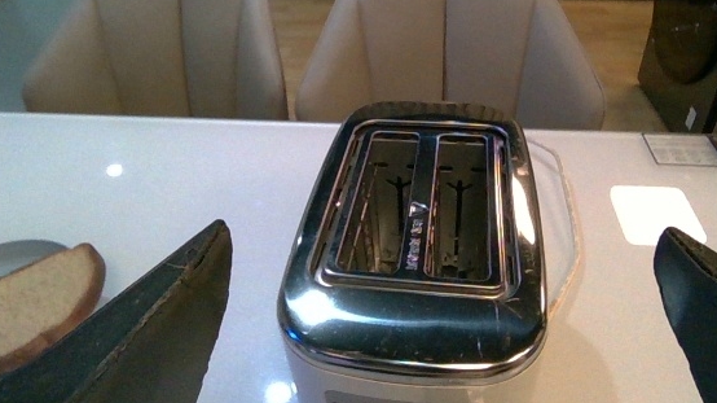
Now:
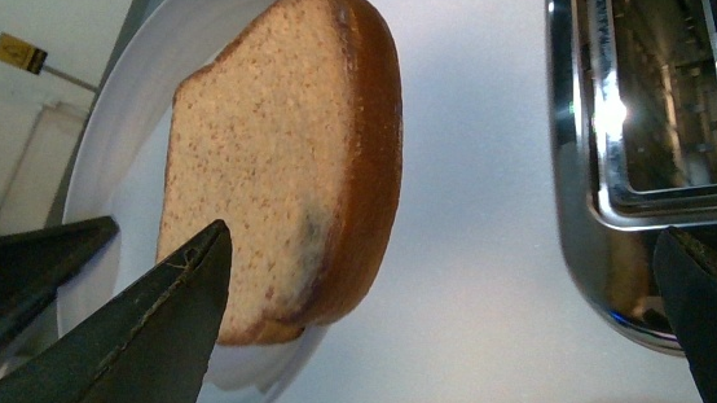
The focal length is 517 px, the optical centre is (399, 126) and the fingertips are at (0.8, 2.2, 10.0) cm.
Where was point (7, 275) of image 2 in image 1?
out of view
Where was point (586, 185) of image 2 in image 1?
[311, 260]
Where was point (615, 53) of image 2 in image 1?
[354, 202]
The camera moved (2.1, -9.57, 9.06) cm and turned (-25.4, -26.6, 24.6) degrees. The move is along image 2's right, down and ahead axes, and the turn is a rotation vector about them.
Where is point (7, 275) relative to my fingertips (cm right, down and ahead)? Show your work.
In image 1: out of view, so can't triangulate
Depth by eye ≈ 23.0 cm
Right of the camera ≈ -17.7 cm
Down from the camera ≈ 6.7 cm
Offset = (right, down, depth) - fingertips = (-17.7, 6.7, 23.0) - (0.8, 2.2, 10.0) = (-18.5, 4.5, 13.0) cm
Between the fingers? no
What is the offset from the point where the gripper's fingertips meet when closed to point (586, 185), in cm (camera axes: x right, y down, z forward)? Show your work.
In image 1: (311, 260)
Lens distortion: small
Corrected for the turn = (311, 260) rotated by (25.4, 26.6, -24.6) degrees = (568, 1)
Disparity in y = 1 - 185 = -184 px
Pixels from centre = 1 - 126 = -125 px
Depth = (focal length × move down - pixels from centre × move ahead) / disparity = (517 × (-9.57) - (-125) × 9.06) / (-184) = (-4947.69 - (-1132.5)) / (-184) = -3815.19 / (-184) = 20.7 cm
Right of the camera = (x - centre x) × depth / focal length = (586 - 399) × 20.7 / 517 = 7.5 cm
Down from the camera = (y - centre y) × depth / focal length = (185 - 126) × 20.7 / 517 = 2.4 cm
Offset = (right, down, depth) - fingertips = (7.5, 2.4, 20.7) - (0.8, 2.2, 10.0) = (6.7, 0.2, 10.7) cm
Between the fingers? no
